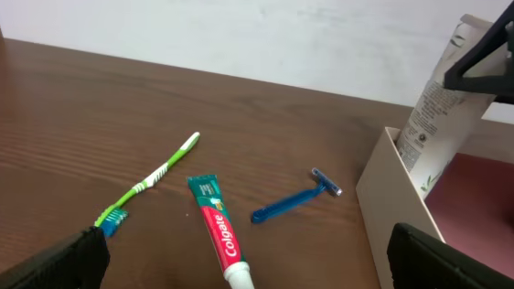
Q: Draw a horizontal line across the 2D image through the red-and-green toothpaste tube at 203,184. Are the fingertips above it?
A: no
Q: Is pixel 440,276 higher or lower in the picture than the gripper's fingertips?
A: lower
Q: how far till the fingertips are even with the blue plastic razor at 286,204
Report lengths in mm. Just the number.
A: 187
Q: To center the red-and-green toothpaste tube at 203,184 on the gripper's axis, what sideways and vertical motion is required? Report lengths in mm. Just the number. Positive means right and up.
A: [-41, -118]
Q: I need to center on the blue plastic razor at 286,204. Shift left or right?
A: right
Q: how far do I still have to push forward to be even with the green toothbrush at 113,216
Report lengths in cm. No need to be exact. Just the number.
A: 14
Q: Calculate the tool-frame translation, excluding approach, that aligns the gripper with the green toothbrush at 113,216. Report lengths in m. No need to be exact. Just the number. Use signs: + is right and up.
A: [-0.12, -0.12]
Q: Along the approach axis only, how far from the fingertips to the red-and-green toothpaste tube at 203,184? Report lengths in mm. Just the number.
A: 197
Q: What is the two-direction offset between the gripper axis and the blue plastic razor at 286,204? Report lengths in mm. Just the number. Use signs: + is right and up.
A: [50, -138]
